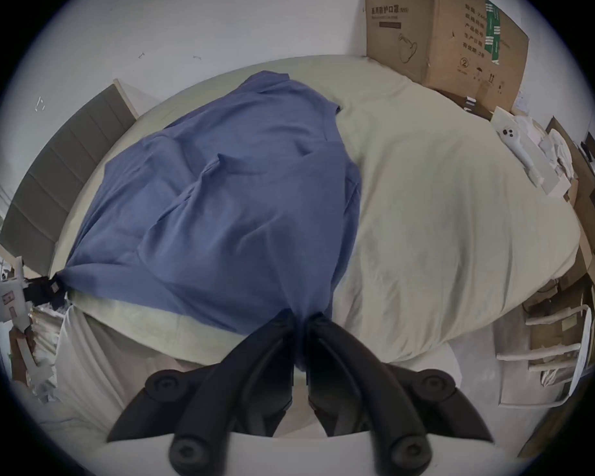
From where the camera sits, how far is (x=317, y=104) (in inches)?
9.70

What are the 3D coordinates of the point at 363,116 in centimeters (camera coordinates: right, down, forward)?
(10.4, -19.2, 23.8)

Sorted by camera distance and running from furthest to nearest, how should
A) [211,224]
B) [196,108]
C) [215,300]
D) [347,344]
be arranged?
[196,108] → [211,224] → [215,300] → [347,344]

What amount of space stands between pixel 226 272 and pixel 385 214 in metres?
0.144

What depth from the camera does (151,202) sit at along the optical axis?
0.677 ft

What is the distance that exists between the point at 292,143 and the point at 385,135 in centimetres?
12.9

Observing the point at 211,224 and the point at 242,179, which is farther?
the point at 242,179

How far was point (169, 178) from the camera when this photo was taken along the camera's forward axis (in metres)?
0.215

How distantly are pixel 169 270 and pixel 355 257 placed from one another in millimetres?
160

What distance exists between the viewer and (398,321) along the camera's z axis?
11.2 centimetres

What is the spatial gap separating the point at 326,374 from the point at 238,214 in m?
0.138

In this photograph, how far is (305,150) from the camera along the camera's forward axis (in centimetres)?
20.0

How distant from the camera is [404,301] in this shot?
0.117 m

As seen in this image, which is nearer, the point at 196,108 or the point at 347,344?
the point at 347,344

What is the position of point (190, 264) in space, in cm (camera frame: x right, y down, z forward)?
(-8.9, 2.2, 13.6)

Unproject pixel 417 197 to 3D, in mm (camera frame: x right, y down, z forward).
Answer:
(121, -40, 157)

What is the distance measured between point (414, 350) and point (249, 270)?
0.139 metres

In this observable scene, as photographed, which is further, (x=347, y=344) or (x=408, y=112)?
(x=408, y=112)

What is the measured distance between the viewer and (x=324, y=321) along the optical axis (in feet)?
0.292

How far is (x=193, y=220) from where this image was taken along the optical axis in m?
0.160

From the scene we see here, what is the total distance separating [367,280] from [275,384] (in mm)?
96

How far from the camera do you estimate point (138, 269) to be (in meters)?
0.153

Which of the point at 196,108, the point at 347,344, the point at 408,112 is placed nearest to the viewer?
the point at 347,344
